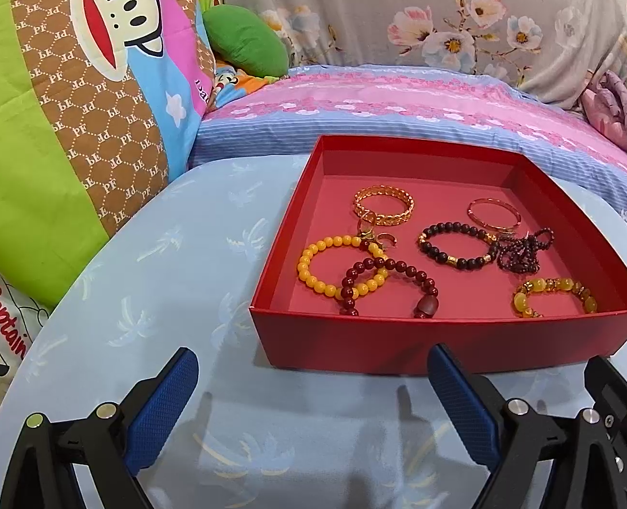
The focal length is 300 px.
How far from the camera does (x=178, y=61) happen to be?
390 mm

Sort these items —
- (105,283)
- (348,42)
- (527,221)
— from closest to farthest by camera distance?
(105,283)
(527,221)
(348,42)

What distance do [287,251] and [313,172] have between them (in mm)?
110

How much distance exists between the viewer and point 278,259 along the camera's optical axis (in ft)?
0.518

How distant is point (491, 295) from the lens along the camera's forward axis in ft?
0.584

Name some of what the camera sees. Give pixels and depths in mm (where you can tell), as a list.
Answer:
- yellow bead bracelet (310, 263)
- thin gold bangle (495, 212)
- gold chain bangle (385, 203)
- round table (156, 287): 206 mm
- translucent yellow bracelet (551, 289)
- shallow red box (406, 340): 118 mm

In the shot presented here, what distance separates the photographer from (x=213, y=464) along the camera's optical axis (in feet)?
0.360

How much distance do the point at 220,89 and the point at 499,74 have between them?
1.073 metres

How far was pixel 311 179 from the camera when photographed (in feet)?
0.813

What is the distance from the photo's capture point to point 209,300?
0.194 metres

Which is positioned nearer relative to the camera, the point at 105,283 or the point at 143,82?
the point at 105,283

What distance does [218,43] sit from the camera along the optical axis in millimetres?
658

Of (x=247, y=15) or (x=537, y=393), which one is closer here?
(x=537, y=393)

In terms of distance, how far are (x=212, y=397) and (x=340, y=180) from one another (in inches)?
9.93

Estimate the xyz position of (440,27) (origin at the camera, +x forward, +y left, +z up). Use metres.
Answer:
(0.791, -0.478, 0.856)

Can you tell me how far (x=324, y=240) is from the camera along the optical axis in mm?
225

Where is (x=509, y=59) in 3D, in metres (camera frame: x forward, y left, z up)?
(0.790, -0.783, 0.784)

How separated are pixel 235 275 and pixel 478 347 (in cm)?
16.7
